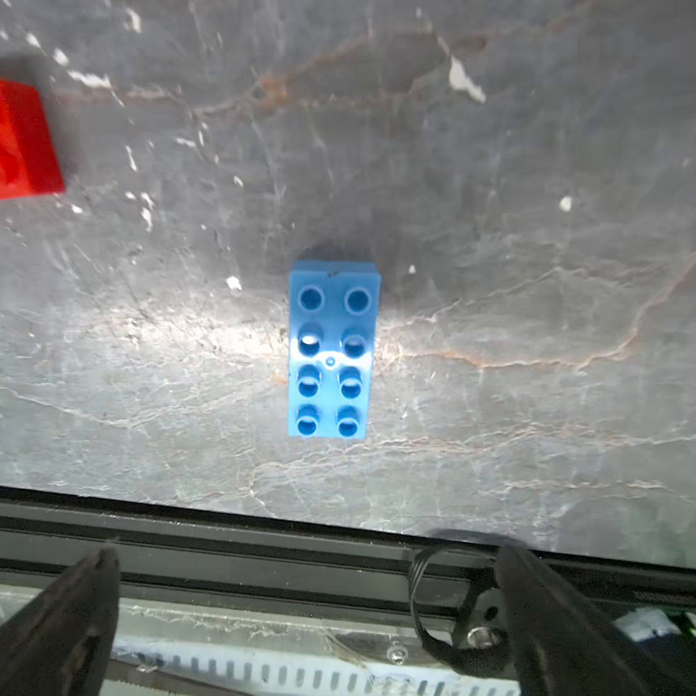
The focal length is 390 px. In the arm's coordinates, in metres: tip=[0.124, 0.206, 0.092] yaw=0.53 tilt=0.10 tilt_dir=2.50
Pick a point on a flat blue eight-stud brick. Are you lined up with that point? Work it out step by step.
Flat blue eight-stud brick: at (332, 349)
Going straight down, the gripper lands at: (319, 424)
Error right in the picture ≈ 0.005 m
Error up in the picture ≈ 0.030 m
Picture right, in the arm's axes = (cos(yaw), sin(yaw)) = (cos(0.53), sin(0.53)) = (0.863, 0.506)
Picture up, in the arm's axes = (-sin(yaw), cos(yaw)) = (-0.506, 0.863)
Move = error right × picture right + error up × picture up = 0.005 × (0.863, 0.506) + 0.030 × (-0.506, 0.863) = (-0.011, 0.028) m
Target = tip + move = (0.124, 0.206) + (-0.011, 0.028) = (0.113, 0.234) m
Distance to move = √((-0.011)² + 0.028²) = 0.030 m
Lined up (within 0.02 m)? 0.030 ≥ 0.02, so no
